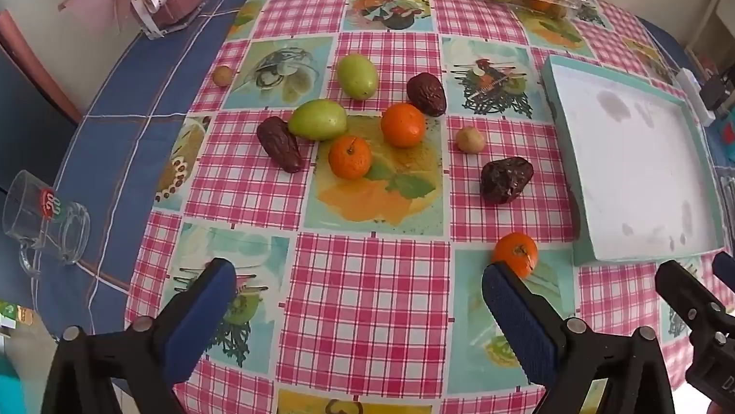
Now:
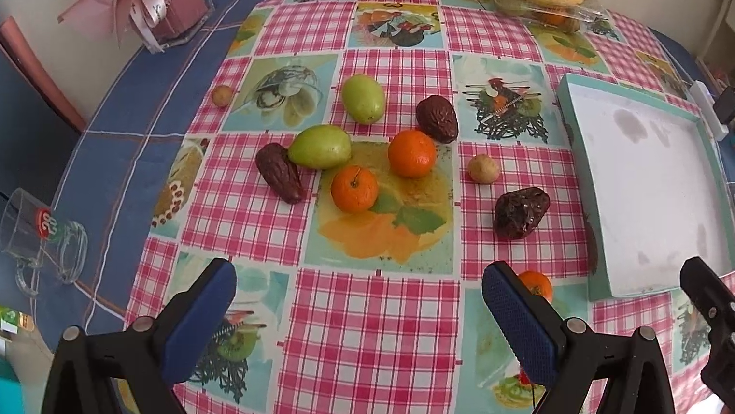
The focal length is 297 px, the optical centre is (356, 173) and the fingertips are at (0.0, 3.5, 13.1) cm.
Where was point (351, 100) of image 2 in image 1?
[346, 78]
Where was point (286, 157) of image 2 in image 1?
[285, 130]
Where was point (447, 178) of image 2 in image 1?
[437, 148]
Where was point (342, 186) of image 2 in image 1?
[338, 154]
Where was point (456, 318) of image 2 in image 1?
[447, 277]
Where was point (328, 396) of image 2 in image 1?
[328, 354]
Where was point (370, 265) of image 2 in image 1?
[366, 228]
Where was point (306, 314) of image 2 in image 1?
[306, 275]
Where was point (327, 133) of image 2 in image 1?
[324, 107]
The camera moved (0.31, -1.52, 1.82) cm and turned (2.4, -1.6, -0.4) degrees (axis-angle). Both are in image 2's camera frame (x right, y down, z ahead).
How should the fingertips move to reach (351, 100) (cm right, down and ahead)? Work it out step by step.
Match in image 1: (346, 78)
Lens distortion: small
With the camera's turn undone = (346, 78) rotated by (-2.4, 1.6, 0.4) degrees = (355, 92)
Shift in y = 92 − 100 = -8 px, too small to triangulate
Depth by eye ≈ 25.4 cm
Right of the camera = (x − centre x) × depth / focal length = (351 − 356) × 25.4 / 297 = -0.4 cm
Down from the camera = (y − centre y) × depth / focal length = (100 − 173) × 25.4 / 297 = -6.2 cm
Offset = (right, down, depth) − fingertips = (-0.4, -6.2, 25.4) − (0.0, 3.5, 13.1) = (-0.4, -9.7, 12.3) cm
If I closed now, would that point be between the fingertips? no
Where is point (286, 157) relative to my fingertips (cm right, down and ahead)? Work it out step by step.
Match in image 1: (285, 130)
Lens distortion: too large to triangulate
Depth by eye ≈ 23.8 cm
Right of the camera ≈ -5.8 cm
Down from the camera ≈ -1.3 cm
Offset = (right, down, depth) − fingertips = (-5.8, -1.3, 23.8) − (0.0, 3.5, 13.1) = (-5.8, -4.8, 10.7) cm
If I closed now, would that point be between the fingertips? no
